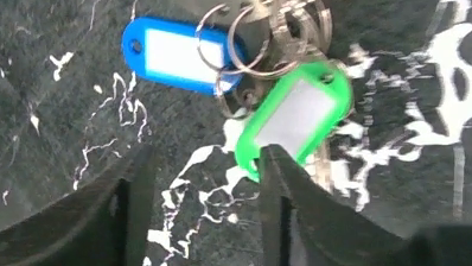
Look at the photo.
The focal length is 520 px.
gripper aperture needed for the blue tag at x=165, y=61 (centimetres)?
2.2
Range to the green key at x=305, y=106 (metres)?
0.157
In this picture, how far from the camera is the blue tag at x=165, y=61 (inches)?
7.0
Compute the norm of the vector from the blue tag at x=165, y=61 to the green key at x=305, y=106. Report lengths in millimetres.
52
